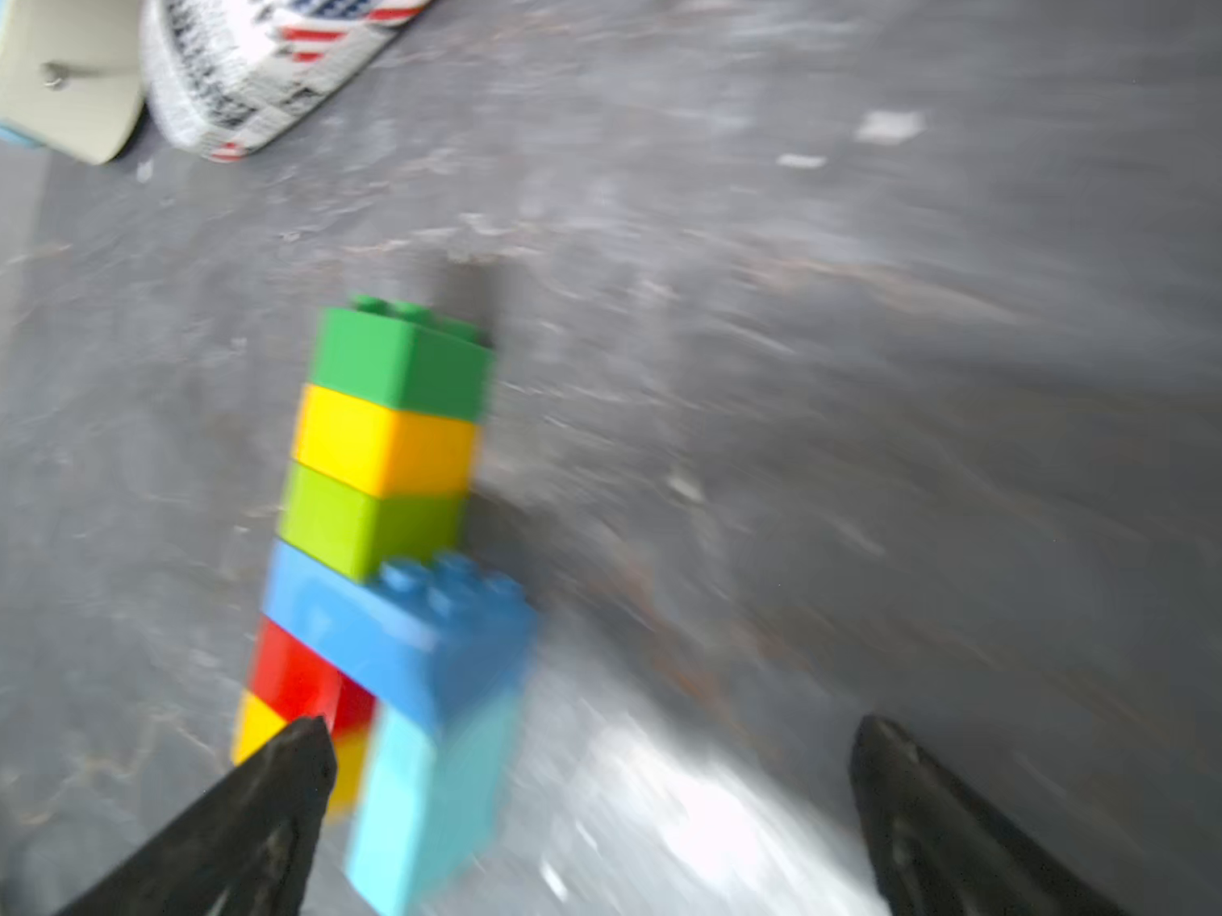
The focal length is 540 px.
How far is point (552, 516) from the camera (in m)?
0.14
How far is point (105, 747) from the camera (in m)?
0.23
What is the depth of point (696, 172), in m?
0.13
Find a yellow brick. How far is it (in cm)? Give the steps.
Pixel: (398, 454)
Opposite edges: (297, 429), (470, 471)
Apparent size = √((470 - 297)² + (471 - 429)²) = 178 px
Actual size ≈ 4.4 cm
Distance from the camera = focal length × actual size / apparent size = 540 × 4.4 / 178 = 13.3 cm
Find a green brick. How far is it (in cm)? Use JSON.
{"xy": [398, 356], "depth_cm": 12.6}
